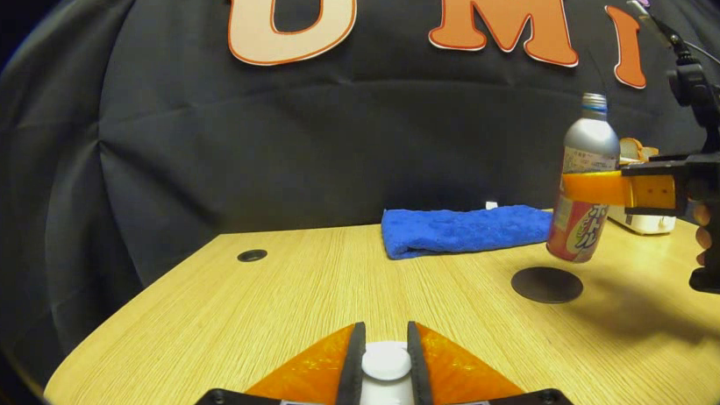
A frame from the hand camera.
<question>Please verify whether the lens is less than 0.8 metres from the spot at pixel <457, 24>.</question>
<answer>Yes.</answer>
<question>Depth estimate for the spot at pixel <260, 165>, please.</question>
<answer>54.9 centimetres.</answer>
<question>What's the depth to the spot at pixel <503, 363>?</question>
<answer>17.1 centimetres.</answer>
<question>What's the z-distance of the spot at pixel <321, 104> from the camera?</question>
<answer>51.0 centimetres.</answer>
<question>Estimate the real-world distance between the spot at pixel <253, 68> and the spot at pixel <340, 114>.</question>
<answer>21.8 centimetres.</answer>
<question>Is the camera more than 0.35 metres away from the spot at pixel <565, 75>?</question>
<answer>Yes.</answer>
